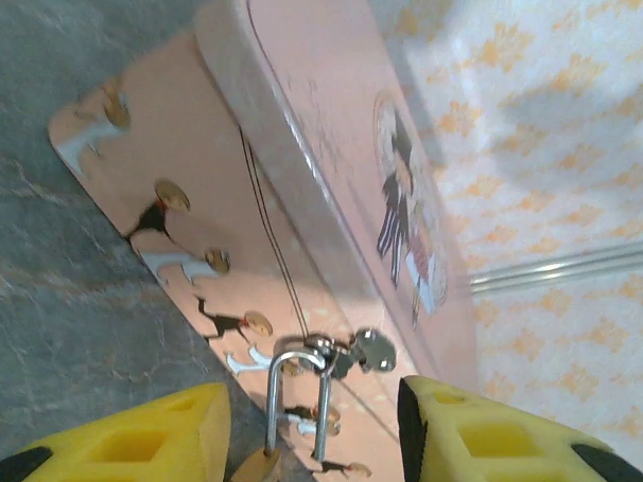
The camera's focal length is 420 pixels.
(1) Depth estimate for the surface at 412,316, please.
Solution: 0.168 metres.
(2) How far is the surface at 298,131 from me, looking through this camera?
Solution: 0.115 metres.
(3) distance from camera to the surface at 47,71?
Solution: 0.145 metres.
